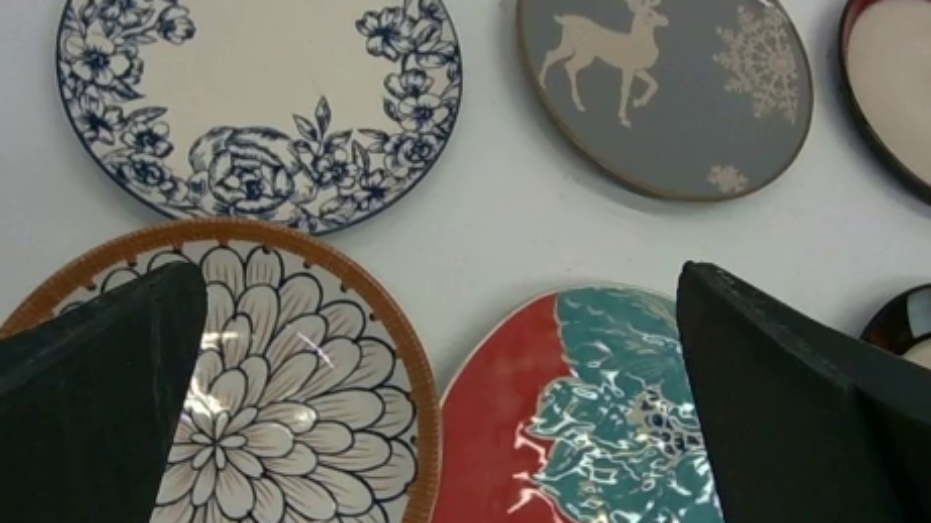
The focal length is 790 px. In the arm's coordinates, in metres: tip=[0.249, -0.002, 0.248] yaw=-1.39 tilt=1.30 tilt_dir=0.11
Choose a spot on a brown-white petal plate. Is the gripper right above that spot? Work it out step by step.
Brown-white petal plate: at (299, 479)
Going straight down, the gripper lands at: (320, 428)
Error right in the image: about -0.008 m
Error up in the image: about -0.023 m
Image right, in the arm's axes = (cos(yaw), sin(yaw)) = (cos(-1.39), sin(-1.39)) = (0.180, -0.984)
Image up, in the arm's axes = (-sin(yaw), cos(yaw)) = (0.984, 0.180)
Move = error right * image right + error up * image up = -0.008 * (0.180, -0.984) + (-0.023) * (0.984, 0.180) = (-0.024, 0.004) m
Target = tip + move = (0.249, -0.002) + (-0.024, 0.004) = (0.225, 0.002) m
Distance to move = sqrt((-0.024)^2 + 0.004^2) = 0.024 m
Lined up (within 0.02 m)? 0.024 >= 0.02, so no
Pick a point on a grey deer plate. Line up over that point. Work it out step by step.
Grey deer plate: at (663, 59)
Going straight down, the gripper lands at: (320, 428)
Error right in the image: about 0.211 m
Error up in the image: about 0.247 m
Image right, in the arm's axes = (cos(yaw), sin(yaw)) = (cos(-1.39), sin(-1.39)) = (0.180, -0.984)
Image up, in the arm's axes = (-sin(yaw), cos(yaw)) = (0.984, 0.180)
Move = error right * image right + error up * image up = 0.211 * (0.180, -0.984) + 0.247 * (0.984, 0.180) = (0.281, -0.163) m
Target = tip + move = (0.249, -0.002) + (0.281, -0.163) = (0.530, -0.165) m
Distance to move = sqrt(0.281^2 + (-0.163)^2) = 0.325 m
Lined up before the move (within 0.02 m)? 0.325 >= 0.02, so no
